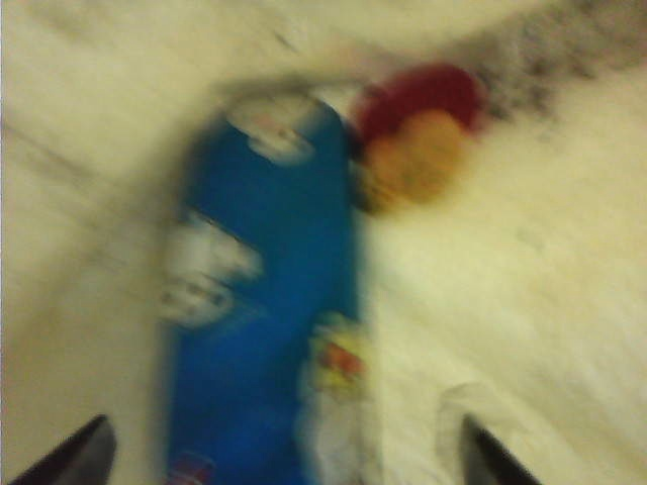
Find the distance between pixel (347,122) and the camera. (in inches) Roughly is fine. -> 8 inches
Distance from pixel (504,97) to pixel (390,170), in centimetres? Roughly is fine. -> 9 centimetres
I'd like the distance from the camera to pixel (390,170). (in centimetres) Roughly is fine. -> 21 centimetres
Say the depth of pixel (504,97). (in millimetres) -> 249 millimetres
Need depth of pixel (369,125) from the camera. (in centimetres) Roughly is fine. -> 21 centimetres
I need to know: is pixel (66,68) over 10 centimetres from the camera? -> yes
